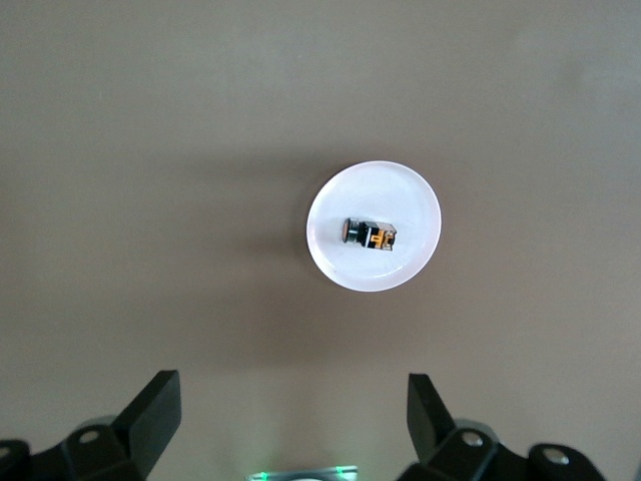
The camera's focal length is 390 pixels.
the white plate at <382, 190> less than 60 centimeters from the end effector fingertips Yes
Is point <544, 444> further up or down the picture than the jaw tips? Down
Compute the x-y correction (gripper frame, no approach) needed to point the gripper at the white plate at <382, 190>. 9.4 centimeters to the right, 8.6 centimeters up
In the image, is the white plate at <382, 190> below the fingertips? No
